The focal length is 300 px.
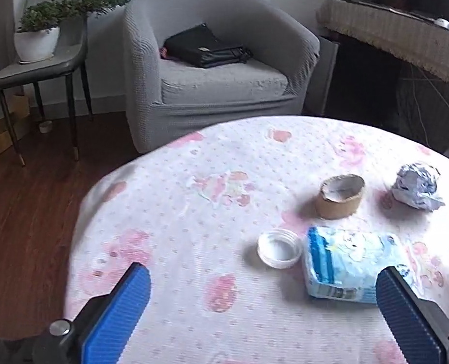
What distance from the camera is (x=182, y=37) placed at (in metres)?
1.219

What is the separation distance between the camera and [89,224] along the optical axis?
0.223 meters

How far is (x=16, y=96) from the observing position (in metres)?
1.348

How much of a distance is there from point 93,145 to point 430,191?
135.0 cm

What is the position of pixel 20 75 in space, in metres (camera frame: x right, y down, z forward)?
(-0.835, -0.420, 0.937)

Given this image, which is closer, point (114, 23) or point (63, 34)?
point (63, 34)

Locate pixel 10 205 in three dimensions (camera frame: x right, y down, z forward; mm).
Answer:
(-853, 90, 959)

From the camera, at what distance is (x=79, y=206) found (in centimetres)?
98.3

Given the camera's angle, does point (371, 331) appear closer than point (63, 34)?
Yes

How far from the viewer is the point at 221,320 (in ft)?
0.547

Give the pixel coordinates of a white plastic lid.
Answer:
(279, 248)

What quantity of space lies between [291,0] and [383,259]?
5.306ft

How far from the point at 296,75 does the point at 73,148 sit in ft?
3.192

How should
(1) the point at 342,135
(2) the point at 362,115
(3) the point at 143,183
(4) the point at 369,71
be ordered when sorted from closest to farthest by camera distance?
(3) the point at 143,183, (1) the point at 342,135, (4) the point at 369,71, (2) the point at 362,115

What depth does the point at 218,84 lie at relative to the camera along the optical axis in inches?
38.82

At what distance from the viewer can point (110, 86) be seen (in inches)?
59.11

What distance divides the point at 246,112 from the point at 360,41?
0.809 meters

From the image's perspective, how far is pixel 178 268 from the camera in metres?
0.197
